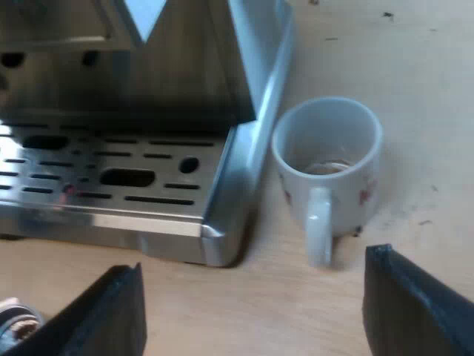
What is the depth value of the espresso machine?
A: 44 cm
B: 211 cm
C: 20 cm
D: 97 cm
Answer: A: 44 cm
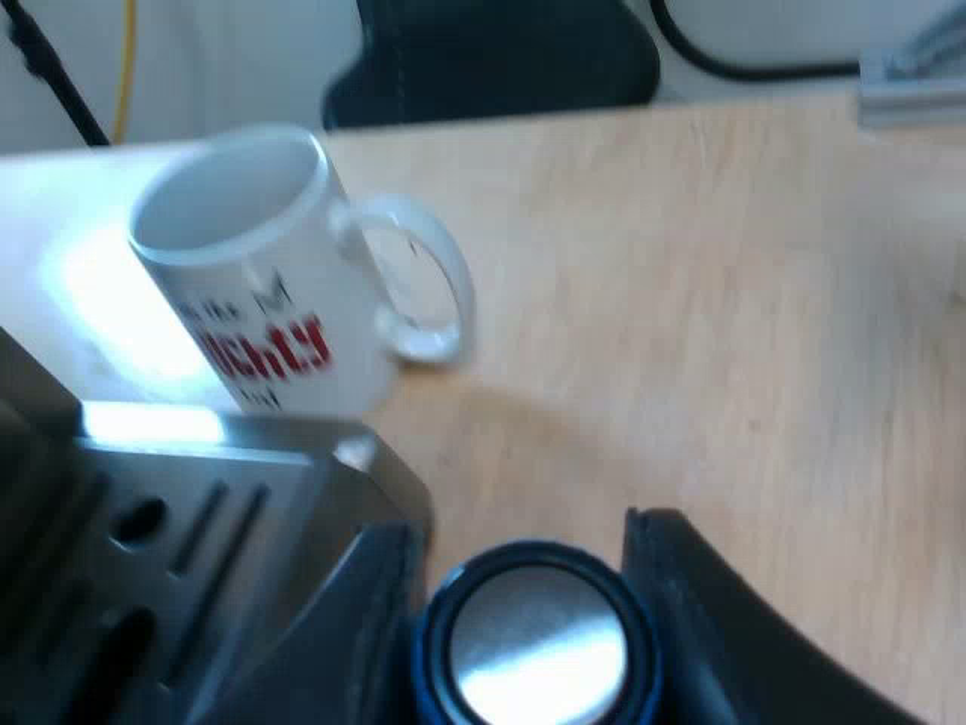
What is the depth value of the white mug?
A: 56 cm
B: 13 cm
C: 21 cm
D: 34 cm
Answer: D: 34 cm
